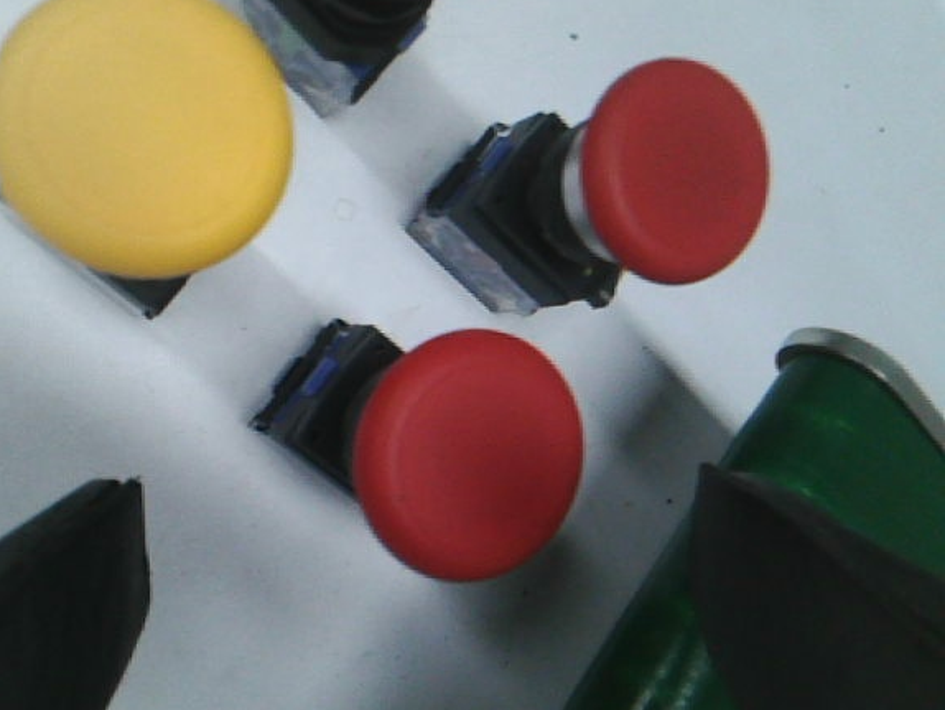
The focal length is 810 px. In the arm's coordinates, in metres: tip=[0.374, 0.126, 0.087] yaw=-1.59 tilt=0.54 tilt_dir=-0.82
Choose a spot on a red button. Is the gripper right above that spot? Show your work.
Red button: pixel (468, 450)
Spot straight below the gripper: (404, 570)
Error right in the picture ≈ 0.010 m
Error up in the picture ≈ 0.018 m
Picture right, in the arm's axes = (cos(yaw), sin(yaw)) = (cos(-1.59), sin(-1.59)) = (-0.019, -1.000)
Picture up, in the arm's axes = (-sin(yaw), cos(yaw)) = (1.000, -0.019)
Move = error right × picture right + error up × picture up = 0.010 × (-0.019, -1.000) + 0.018 × (1.000, -0.019) = (0.018, -0.010) m
Target = tip + move = (0.374, 0.126) + (0.018, -0.010) = (0.392, 0.116) m
Distance to move = √(0.018² + (-0.010)²) = 0.021 m
Lined up (within 0.02 m)? 0.021 ≥ 0.02, so no
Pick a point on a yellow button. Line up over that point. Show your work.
Yellow button: pixel (139, 137)
Spot straight below the gripper: (404, 570)
Error right in the picture ≈ -0.039 m
Error up in the picture ≈ 0.058 m
Picture right, in the arm's axes = (cos(yaw), sin(yaw)) = (cos(-1.59), sin(-1.59)) = (-0.019, -1.000)
Picture up, in the arm's axes = (-sin(yaw), cos(yaw)) = (1.000, -0.019)
Move = error right × picture right + error up × picture up = -0.039 × (-0.019, -1.000) + 0.058 × (1.000, -0.019) = (0.059, 0.038) m
Target = tip + move = (0.374, 0.126) + (0.059, 0.038) = (0.433, 0.164) m
Distance to move = √(0.059² + 0.038²) = 0.070 m
Lined up before the move (within 0.02 m)? 0.070 ≥ 0.02, so no
